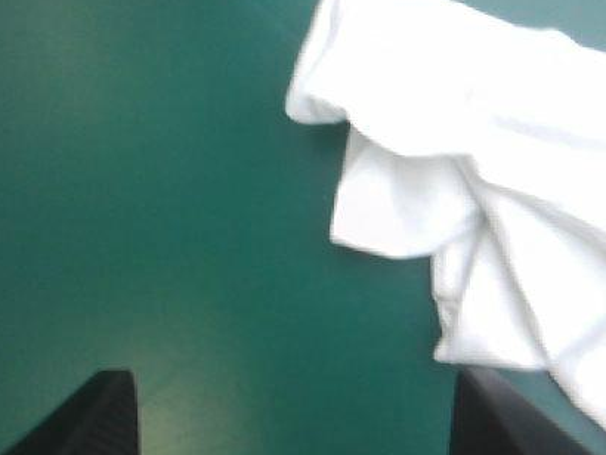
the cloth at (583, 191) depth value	247 mm
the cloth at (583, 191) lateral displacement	right: 97 mm
